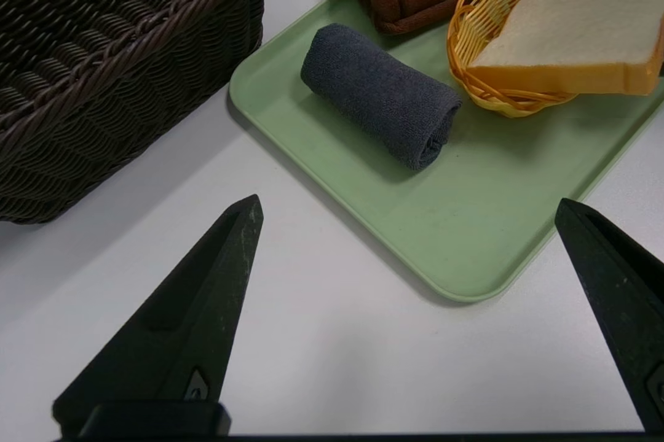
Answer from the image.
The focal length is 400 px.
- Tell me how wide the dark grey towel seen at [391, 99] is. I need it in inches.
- 2.0 in
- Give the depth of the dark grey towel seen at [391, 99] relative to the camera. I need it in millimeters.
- 258 mm
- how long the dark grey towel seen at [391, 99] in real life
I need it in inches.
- 4.6 in
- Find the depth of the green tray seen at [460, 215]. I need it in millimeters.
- 277 mm
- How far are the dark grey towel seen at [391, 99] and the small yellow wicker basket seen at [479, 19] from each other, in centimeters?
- 9.0 cm
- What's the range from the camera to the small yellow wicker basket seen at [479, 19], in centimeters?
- 27.7 cm
